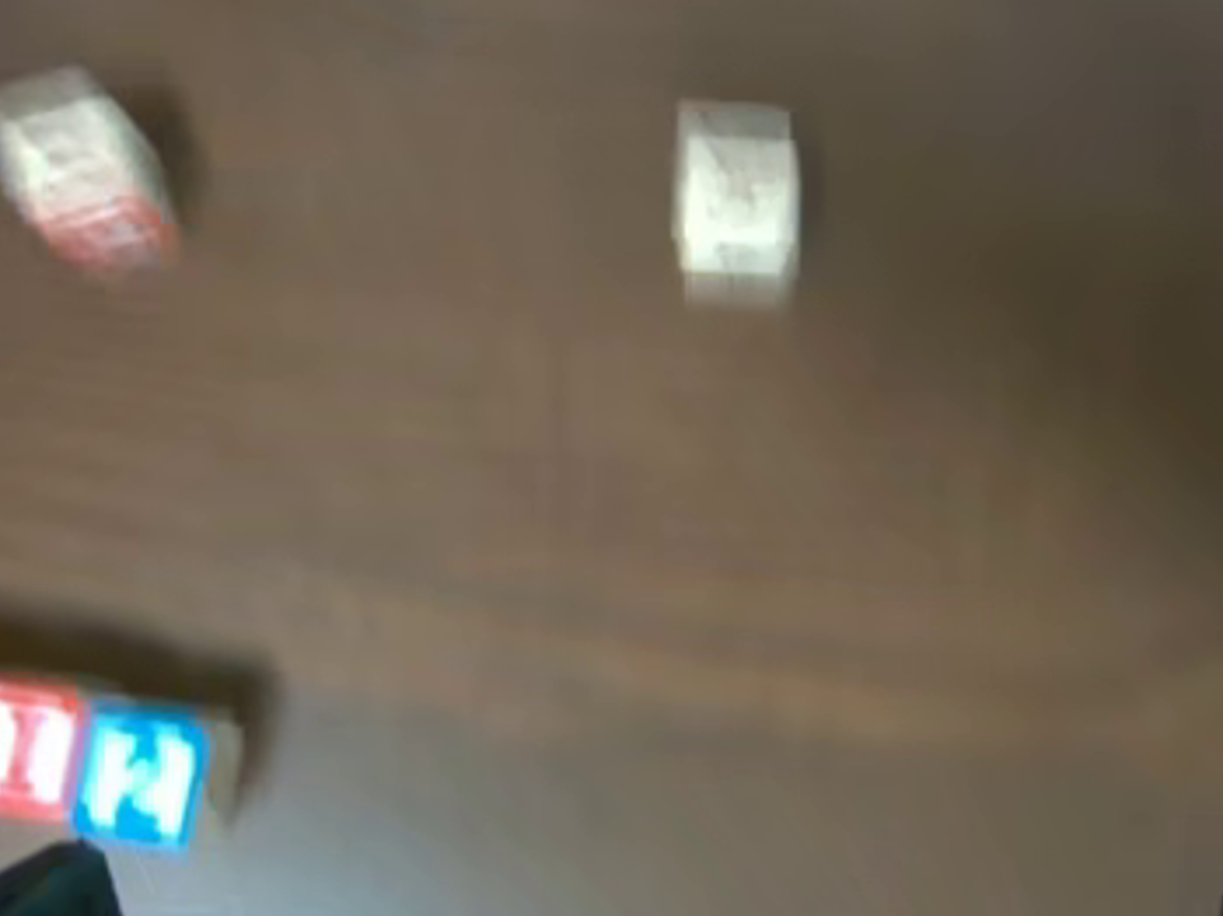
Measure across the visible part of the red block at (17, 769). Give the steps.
Actual size ≈ 3.2 cm
Opposite edges: (11, 817), (28, 685)
Size in the image = sqrt((28 - 11)^2 + (817 - 685)^2) = 133 px
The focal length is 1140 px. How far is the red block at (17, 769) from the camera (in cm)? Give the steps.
Distance from the camera = focal length * actual size / size in the image = 1140 * 3.2 / 133 = 27.4 cm
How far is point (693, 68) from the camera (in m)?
0.350
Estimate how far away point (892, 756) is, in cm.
32.1
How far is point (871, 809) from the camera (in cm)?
31.8
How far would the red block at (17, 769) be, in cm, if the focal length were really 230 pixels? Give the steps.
Distance from the camera = focal length * actual size / size in the image = 230 * 3.2 / 133 = 5.5 cm
